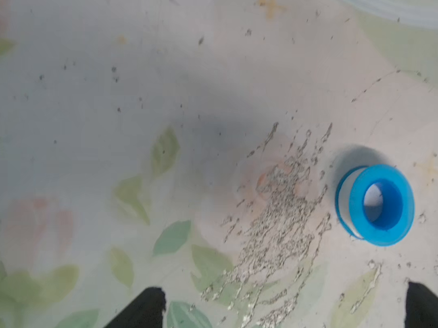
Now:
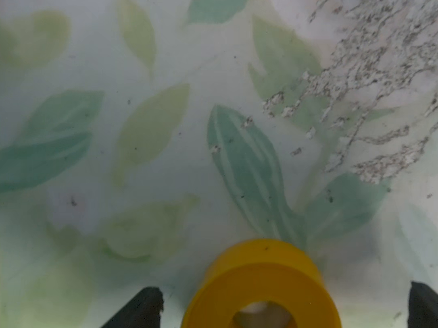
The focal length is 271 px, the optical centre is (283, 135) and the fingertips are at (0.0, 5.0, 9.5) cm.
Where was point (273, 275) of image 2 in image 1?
out of view
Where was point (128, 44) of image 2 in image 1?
[115, 276]
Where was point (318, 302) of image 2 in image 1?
out of view
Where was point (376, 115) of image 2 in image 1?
[267, 286]
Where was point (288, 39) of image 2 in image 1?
[213, 254]
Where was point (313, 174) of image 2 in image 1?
out of view
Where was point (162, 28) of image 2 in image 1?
[137, 262]
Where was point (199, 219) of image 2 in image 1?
out of view
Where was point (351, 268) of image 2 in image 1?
out of view
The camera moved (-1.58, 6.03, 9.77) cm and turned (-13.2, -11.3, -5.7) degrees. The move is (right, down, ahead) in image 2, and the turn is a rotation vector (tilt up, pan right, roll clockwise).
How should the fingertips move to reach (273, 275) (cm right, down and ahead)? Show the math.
Match in image 1: out of view, so can't triangulate
Depth by eye ≈ 9.0 cm
Right of the camera ≈ -0.3 cm
Down from the camera ≈ 4.3 cm
Offset = (right, down, depth) - fingertips = (-0.3, 4.3, 9.0) - (0.0, 5.0, 9.5) = (-0.3, -0.7, -0.5) cm
Would the fingertips close on that exact spot? yes
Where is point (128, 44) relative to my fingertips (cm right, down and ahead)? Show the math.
Match in image 1: (115, 276)
Lens distortion: small, but non-square pixels can throw off triangulation
Depth by eye ≈ 9.7 cm
Right of the camera ≈ -5.6 cm
Down from the camera ≈ -3.1 cm
Offset = (right, down, depth) - fingertips = (-5.6, -3.1, 9.7) - (0.0, 5.0, 9.5) = (-5.6, -8.1, 0.2) cm
Would the fingertips close on that exact spot? no
